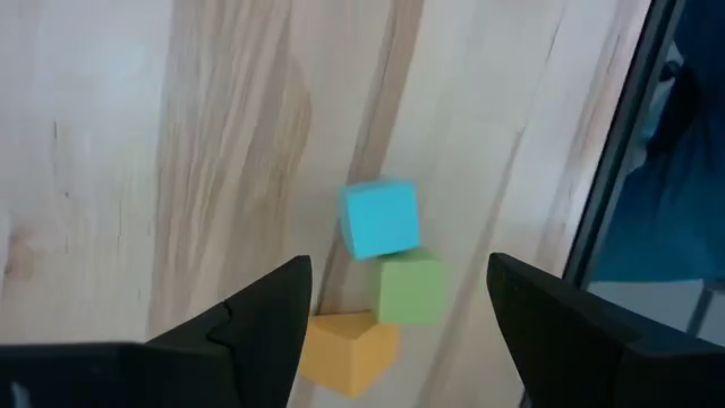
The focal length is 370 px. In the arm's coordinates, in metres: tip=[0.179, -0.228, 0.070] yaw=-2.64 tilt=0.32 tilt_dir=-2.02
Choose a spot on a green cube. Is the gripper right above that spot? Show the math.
Green cube: pixel (410, 288)
Going straight down, the gripper lands at: (361, 235)
Error right in the picture ~ 0.021 m
Error up in the picture ~ -0.025 m
Picture right, in the arm's axes = (cos(yaw), sin(yaw)) = (cos(-2.64), sin(-2.64)) = (-0.877, -0.481)
Picture up, in the arm's axes = (-sin(yaw), cos(yaw)) = (0.481, -0.877)
Move = error right * picture right + error up * picture up = 0.021 * (-0.877, -0.481) + (-0.025) * (0.481, -0.877) = (-0.030, 0.012) m
New position = tip + move = (0.179, -0.228) + (-0.030, 0.012) = (0.149, -0.216) m
Distance to move = sqrt((-0.030)**2 + 0.012**2) = 0.032 m
Lined up (within 0.02 m)? 0.032 >= 0.02, so no
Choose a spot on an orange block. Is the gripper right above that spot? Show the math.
Orange block: pixel (348, 351)
Going straight down, the gripper lands at: (361, 235)
Error right in the picture ~ -0.005 m
Error up in the picture ~ -0.055 m
Picture right, in the arm's axes = (cos(yaw), sin(yaw)) = (cos(-2.64), sin(-2.64)) = (-0.877, -0.481)
Picture up, in the arm's axes = (-sin(yaw), cos(yaw)) = (0.481, -0.877)
Move = error right * picture right + error up * picture up = -0.005 * (-0.877, -0.481) + (-0.055) * (0.481, -0.877) = (-0.022, 0.051) m
New position = tip + move = (0.179, -0.228) + (-0.022, 0.051) = (0.157, -0.177) m
Distance to move = sqrt((-0.022)**2 + 0.051**2) = 0.056 m
Lined up (within 0.02 m)? 0.056 >= 0.02, so no
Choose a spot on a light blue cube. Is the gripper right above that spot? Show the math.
Light blue cube: pixel (380, 219)
Going straight down, the gripper lands at: (361, 235)
Error right in the picture ~ 0.008 m
Error up in the picture ~ 0.006 m
Picture right, in the arm's axes = (cos(yaw), sin(yaw)) = (cos(-2.64), sin(-2.64)) = (-0.877, -0.481)
Picture up, in the arm's axes = (-sin(yaw), cos(yaw)) = (0.481, -0.877)
Move = error right * picture right + error up * picture up = 0.008 * (-0.877, -0.481) + 0.006 * (0.481, -0.877) = (-0.004, -0.009) m
New position = tip + move = (0.179, -0.228) + (-0.004, -0.009) = (0.175, -0.237) m
Distance to move = sqrt((-0.004)**2 + (-0.009)**2) = 0.010 m
Lined up (within 0.02 m)? 0.010 < 0.02, so yes
